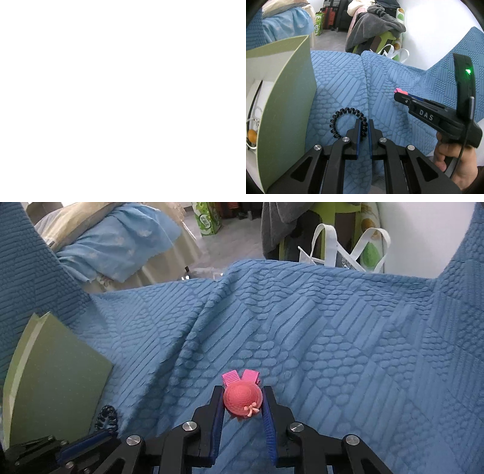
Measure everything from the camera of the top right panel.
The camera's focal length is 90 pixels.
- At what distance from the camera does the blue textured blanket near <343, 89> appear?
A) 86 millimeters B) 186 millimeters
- B
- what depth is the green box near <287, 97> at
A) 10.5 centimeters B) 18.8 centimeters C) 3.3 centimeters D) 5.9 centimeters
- D
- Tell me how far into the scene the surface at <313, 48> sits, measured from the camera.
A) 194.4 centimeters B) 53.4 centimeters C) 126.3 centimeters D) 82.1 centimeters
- D
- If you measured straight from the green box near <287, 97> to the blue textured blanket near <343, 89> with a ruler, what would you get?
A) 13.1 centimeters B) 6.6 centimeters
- A
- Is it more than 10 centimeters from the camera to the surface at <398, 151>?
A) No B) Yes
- A
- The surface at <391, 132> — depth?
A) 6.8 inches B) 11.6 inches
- A
